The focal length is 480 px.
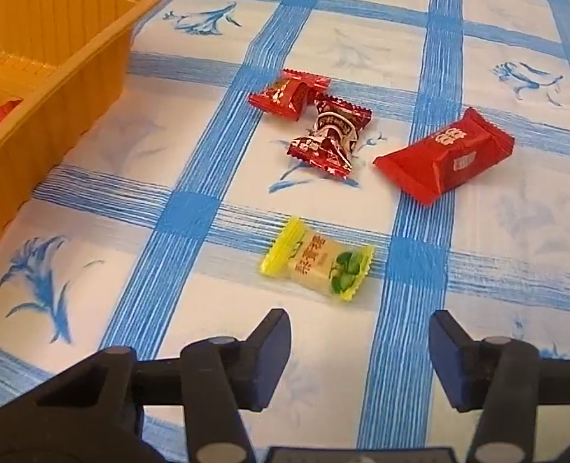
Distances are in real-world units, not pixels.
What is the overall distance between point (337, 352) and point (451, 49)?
0.237 m

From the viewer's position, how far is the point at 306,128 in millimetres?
268

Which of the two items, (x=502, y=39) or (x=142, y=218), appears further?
(x=502, y=39)

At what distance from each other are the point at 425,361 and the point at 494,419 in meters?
0.127

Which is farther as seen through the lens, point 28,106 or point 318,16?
point 318,16

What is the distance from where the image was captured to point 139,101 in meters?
0.286

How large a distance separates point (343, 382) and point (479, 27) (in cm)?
29.8

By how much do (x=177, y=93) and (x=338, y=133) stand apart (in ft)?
0.367

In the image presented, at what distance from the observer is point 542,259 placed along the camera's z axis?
0.698 ft

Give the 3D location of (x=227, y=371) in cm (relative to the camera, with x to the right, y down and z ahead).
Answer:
(-1.3, 2.9, 9.6)

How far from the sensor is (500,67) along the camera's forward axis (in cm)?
29.8

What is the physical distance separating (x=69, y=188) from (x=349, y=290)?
16.4 cm

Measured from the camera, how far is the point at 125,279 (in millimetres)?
215

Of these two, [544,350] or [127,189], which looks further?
[127,189]

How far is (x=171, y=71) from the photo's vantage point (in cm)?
30.1

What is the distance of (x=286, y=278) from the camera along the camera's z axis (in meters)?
0.214

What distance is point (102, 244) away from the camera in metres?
0.227

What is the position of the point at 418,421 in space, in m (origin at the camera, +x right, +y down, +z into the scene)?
(0.051, 0.077, 0.174)

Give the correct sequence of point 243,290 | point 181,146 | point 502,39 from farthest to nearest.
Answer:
point 502,39 → point 181,146 → point 243,290

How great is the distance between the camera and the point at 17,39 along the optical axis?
1.030 feet

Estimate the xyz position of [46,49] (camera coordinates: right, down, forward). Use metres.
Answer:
(-0.185, -0.131, 0.308)

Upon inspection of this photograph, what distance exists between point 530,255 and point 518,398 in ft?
0.548

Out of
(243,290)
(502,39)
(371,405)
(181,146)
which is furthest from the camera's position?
(502,39)
